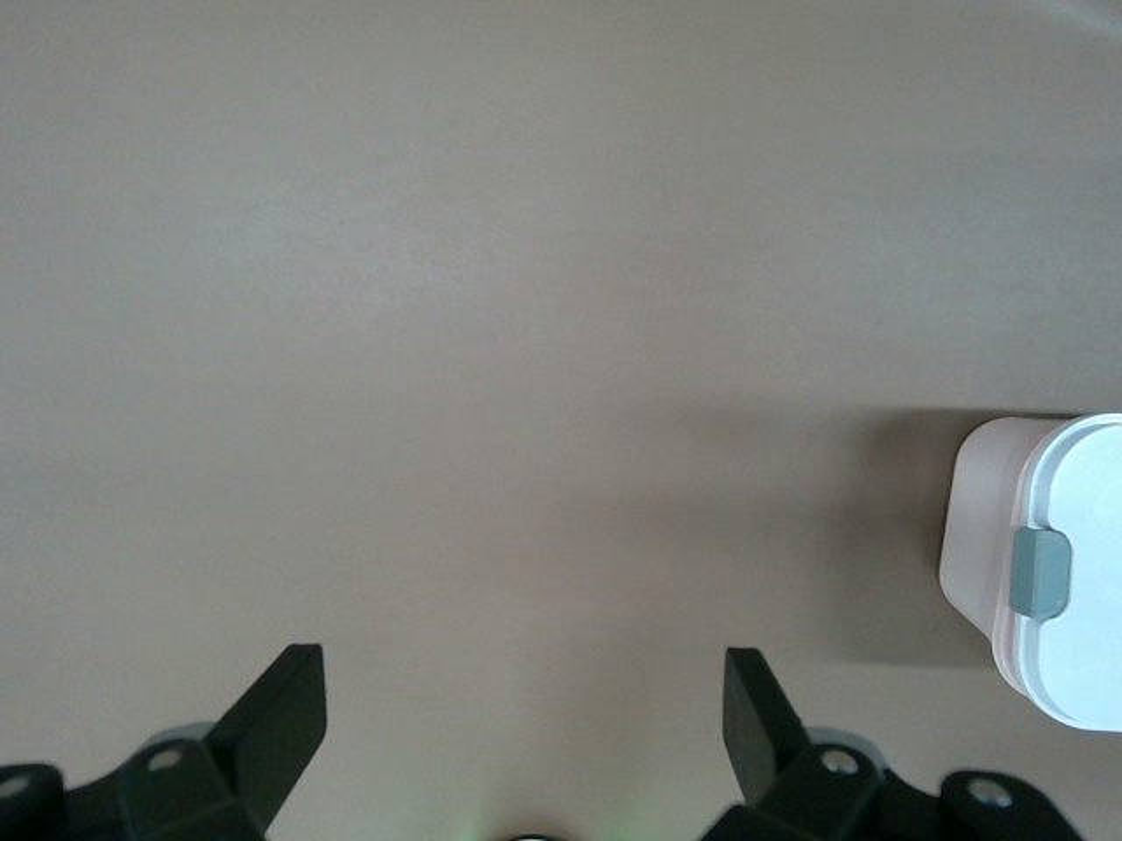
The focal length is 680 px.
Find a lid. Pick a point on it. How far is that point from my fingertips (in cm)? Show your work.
Where the fingertips would meet: at (523, 684), depth ~ 16.4 cm
Lid: at (1065, 573), depth ~ 49.5 cm
Forward = object depth - fingertip depth = 49.5 - 16.4 = 33.1 cm
Right of the fingertips ~ 37.7 cm
Down from the fingertips ~ 4.5 cm
Total distance = sqrt(forward**2 + right**2 + down**2) = sqrt(33.1**2 + 37.7**2 + 4.5**2) = 50.4 cm
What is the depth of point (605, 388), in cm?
63.7
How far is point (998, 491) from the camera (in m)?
0.55
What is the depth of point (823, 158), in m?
0.61
